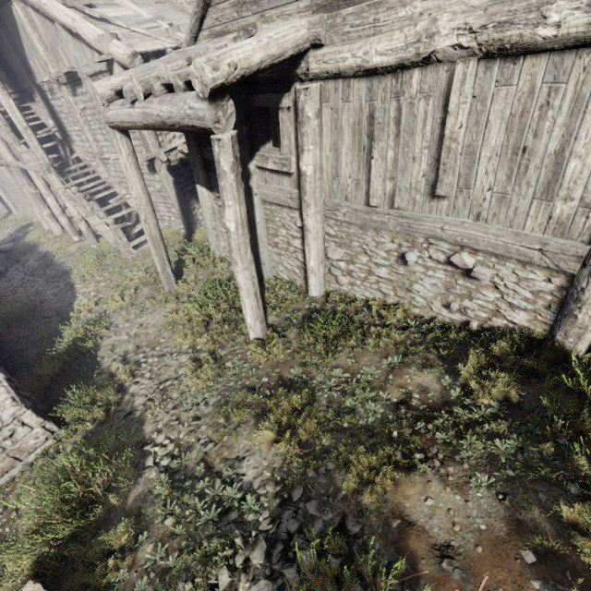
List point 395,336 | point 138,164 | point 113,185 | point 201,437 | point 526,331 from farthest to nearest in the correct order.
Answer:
point 113,185 > point 138,164 > point 395,336 > point 201,437 > point 526,331

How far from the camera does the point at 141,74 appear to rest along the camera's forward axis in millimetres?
5312

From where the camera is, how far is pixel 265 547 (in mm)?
3445

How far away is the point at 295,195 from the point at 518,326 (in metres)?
5.06

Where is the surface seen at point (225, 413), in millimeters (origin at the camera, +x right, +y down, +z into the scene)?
(-1299, 2193, 5504)

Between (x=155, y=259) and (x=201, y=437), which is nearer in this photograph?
(x=201, y=437)

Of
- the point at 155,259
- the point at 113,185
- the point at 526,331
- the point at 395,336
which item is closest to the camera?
the point at 526,331

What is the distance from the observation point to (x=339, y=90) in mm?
5102

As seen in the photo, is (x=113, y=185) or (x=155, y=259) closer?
(x=155, y=259)

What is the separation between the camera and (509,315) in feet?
15.9

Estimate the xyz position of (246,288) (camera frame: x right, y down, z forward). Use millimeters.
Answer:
(-1005, -141, 6012)

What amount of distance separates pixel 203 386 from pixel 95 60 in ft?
34.5

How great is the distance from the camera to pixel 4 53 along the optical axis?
1334cm

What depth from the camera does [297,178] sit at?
6.67m

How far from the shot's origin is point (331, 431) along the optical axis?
448cm

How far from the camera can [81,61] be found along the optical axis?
10.6 m

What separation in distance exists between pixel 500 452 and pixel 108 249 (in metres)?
16.1

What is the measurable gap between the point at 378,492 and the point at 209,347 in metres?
4.74

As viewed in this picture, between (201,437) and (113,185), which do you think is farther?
(113,185)

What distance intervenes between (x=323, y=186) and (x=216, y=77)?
113 inches

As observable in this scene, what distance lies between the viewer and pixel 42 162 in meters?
12.4

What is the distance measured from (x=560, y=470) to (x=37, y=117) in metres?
23.0

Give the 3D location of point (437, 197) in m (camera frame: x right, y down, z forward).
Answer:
(2.28, -1.58, 4.75)
